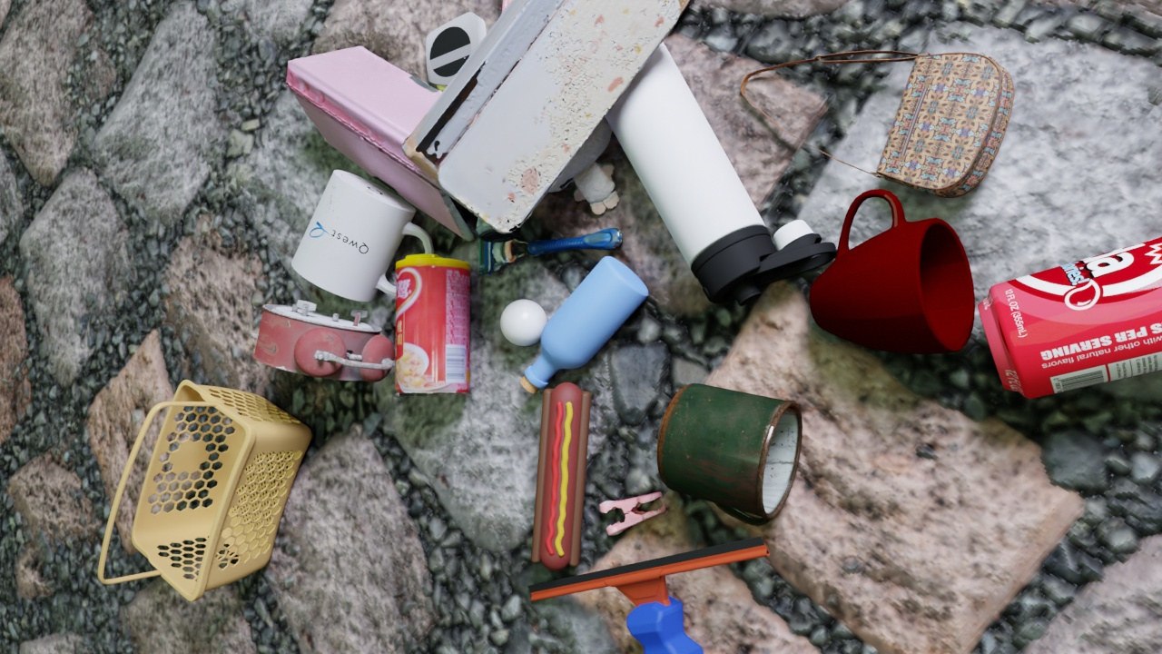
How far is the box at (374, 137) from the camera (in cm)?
79.4
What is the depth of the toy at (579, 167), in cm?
70.7
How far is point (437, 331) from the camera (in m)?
0.716
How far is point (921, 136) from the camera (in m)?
0.582
